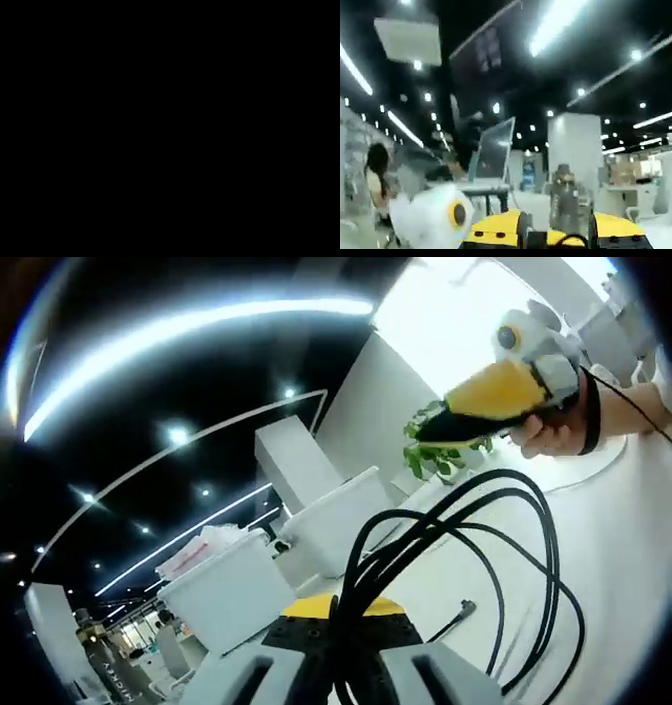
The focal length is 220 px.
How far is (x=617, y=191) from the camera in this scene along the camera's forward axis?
3.43m

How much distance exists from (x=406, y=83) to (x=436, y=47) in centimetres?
201.9

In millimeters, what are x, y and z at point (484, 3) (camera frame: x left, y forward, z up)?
(332, 2313, 1411)

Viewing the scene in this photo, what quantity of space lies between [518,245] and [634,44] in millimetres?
3494

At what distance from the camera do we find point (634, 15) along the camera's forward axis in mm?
2218

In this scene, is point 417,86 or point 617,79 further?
point 417,86

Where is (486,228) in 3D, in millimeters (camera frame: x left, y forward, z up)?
(11, 92, -48)

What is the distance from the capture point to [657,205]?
5.282ft

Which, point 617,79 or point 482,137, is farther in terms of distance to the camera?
point 617,79

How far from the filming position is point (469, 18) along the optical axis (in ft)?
8.38

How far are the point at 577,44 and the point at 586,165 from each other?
296.0 centimetres

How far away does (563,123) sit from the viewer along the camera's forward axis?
5236 millimetres

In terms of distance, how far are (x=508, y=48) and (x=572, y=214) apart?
644mm

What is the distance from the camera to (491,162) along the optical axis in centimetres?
90.5

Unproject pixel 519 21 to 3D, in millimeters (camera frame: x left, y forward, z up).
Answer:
(-35, 761, 389)

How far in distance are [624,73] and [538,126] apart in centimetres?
284.3

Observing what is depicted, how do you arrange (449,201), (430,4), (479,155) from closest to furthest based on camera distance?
1. (449,201)
2. (479,155)
3. (430,4)

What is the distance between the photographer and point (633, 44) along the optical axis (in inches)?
107.25

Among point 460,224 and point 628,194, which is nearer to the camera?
point 460,224

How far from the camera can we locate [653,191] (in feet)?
7.85

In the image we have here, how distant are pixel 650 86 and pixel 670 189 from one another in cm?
401.6

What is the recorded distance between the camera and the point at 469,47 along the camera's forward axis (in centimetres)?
103.2

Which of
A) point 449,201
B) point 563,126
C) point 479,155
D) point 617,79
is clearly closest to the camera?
point 449,201
